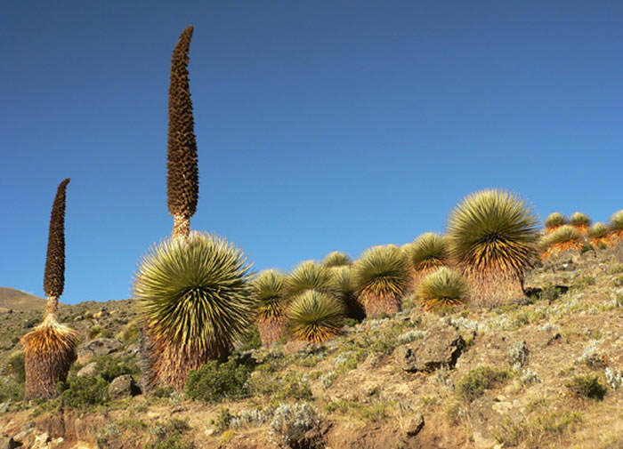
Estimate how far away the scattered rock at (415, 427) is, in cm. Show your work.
Opposite edges: (422, 415), (407, 435)
Real size ≈ 41.6 cm
Size in the image = sqrt((422 - 407)^2 + (435 - 415)^2) = 25 px
Focal length ≈ 460 px
Depth = focal length * real size / size in the image = 460 * 41.6 / 25 = 765.4 cm
